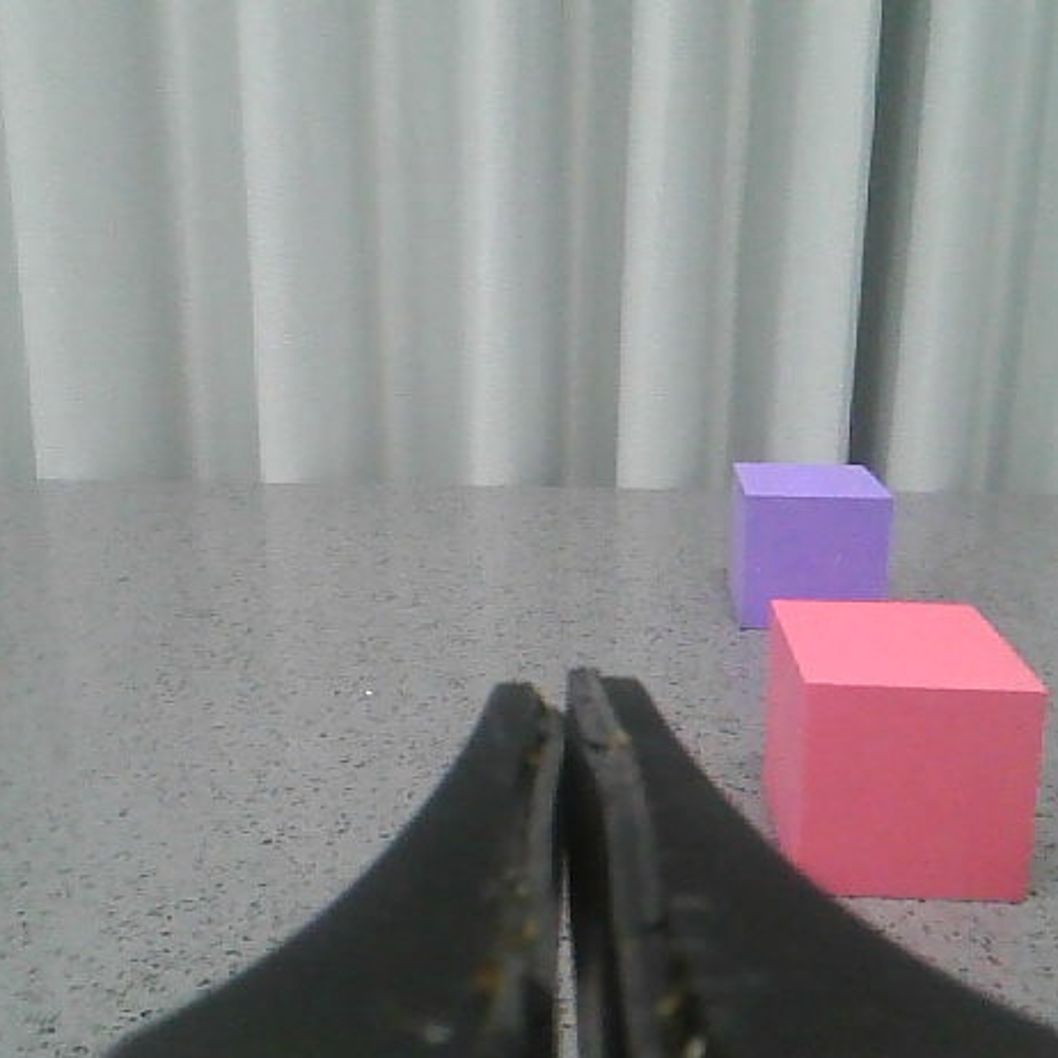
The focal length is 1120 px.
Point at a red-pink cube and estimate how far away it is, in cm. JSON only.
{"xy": [901, 743], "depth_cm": 28.2}
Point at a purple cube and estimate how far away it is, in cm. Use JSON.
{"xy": [811, 543], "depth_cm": 46.9}
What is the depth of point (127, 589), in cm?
52.4
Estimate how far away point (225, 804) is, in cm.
33.7
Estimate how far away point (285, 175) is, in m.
0.672
